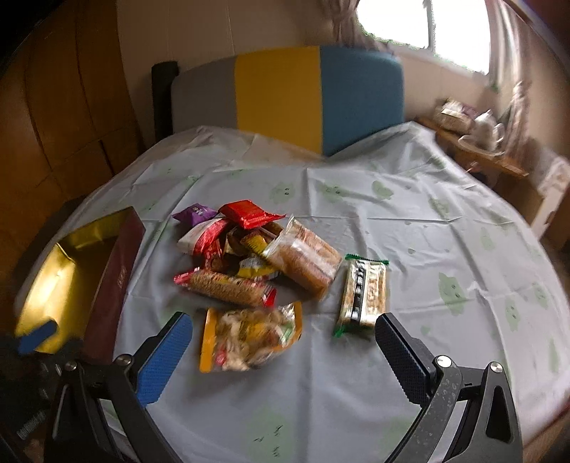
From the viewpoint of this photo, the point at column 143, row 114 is 107.8 cm away.
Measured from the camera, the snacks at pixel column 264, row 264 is 24.3 cm away.
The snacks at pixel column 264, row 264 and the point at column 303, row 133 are 80.6 cm apart.
